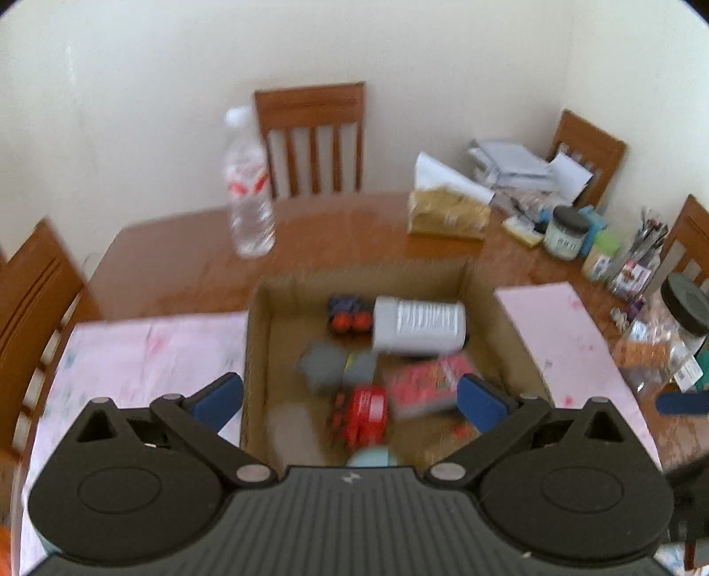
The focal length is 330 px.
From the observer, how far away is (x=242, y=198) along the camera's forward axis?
416 mm

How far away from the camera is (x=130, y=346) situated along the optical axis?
354 mm

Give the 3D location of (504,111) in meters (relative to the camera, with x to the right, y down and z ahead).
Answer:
(0.646, -0.782, 1.114)

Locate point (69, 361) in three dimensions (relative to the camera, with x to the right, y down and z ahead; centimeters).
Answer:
(-39.1, 8.9, 32.9)

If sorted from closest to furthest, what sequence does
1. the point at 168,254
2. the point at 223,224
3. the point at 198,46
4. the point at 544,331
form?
the point at 544,331 → the point at 168,254 → the point at 223,224 → the point at 198,46

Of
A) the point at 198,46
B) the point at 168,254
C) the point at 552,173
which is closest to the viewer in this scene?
the point at 168,254

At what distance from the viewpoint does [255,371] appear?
279 millimetres

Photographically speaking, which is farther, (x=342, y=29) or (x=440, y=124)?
(x=440, y=124)

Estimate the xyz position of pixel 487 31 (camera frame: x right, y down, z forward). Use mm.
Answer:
(519, -1008, 858)

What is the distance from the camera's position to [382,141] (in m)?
1.169

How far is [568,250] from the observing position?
46.1 cm

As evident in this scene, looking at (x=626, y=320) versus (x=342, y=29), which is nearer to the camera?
(x=626, y=320)

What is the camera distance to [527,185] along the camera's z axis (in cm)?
99.9

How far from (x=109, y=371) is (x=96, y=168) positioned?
1.169 m

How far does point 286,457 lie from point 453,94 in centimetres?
131.1

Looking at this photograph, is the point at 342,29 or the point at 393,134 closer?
the point at 342,29

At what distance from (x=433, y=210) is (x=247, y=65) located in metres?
0.901

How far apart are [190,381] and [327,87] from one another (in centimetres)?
103.0

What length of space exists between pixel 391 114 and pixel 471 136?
1.192 feet

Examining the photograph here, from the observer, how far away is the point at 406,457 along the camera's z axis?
0.874ft

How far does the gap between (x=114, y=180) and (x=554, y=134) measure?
1952 mm

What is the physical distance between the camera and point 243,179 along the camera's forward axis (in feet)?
1.303

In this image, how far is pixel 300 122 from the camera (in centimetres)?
101.6
